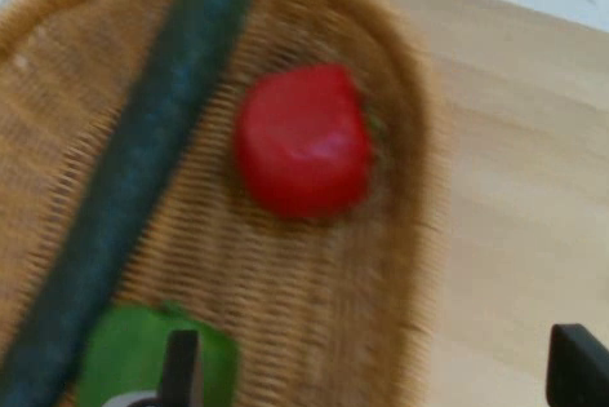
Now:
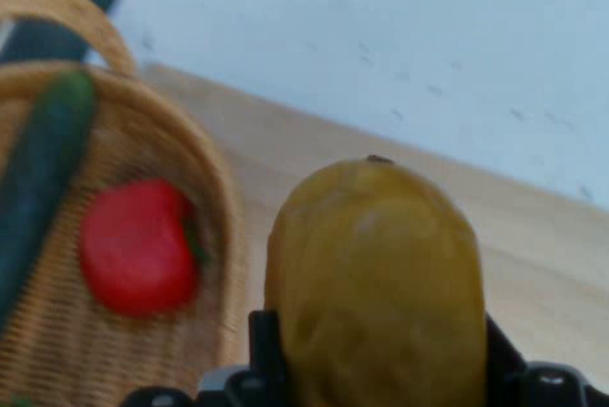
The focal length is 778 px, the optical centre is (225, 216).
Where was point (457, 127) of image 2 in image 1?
out of view
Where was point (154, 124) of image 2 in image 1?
[316, 4]
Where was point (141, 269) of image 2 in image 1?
[314, 161]
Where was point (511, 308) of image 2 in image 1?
out of view
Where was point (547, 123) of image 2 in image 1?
out of view
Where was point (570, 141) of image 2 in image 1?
out of view
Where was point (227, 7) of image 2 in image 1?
out of view
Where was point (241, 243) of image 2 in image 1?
[439, 133]
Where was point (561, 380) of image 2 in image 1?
out of view
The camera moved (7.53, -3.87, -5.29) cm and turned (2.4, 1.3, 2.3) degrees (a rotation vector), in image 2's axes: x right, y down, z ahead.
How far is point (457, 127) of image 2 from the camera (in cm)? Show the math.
Match in image 1: out of view, so can't triangulate
Depth: about 50.0 cm
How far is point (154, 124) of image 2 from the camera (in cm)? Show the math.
Match in image 1: (316, 4)
Lens distortion: small
Corrected for the turn = (316, 4) rotated by (-2.4, -1.3, -2.3) degrees = (289, 36)
Parallax in x = 289 - 154 = 135 px
Pixels from centre = 289 - 225 = 64 px
Depth = (focal length * move right - pixels from centre * move ahead) / parallax = (778 * 7.53 - 64 * (-5.29)) / 135 = (5858.34 - (-338.56)) / 135 = 6196.9 / 135 = 45.9 cm
